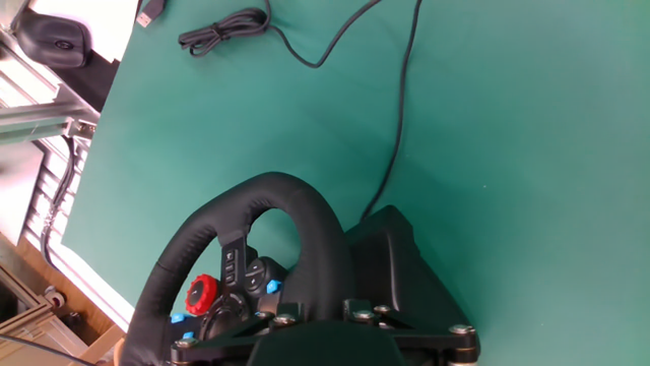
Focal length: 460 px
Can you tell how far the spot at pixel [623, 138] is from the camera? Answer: 14.4 inches
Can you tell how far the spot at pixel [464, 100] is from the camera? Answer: 15.9 inches
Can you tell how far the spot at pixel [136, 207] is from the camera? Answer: 23.3 inches
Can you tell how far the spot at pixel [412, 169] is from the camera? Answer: 17.3 inches
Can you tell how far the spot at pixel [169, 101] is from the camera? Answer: 20.8 inches
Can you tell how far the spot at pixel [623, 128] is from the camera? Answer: 14.3 inches
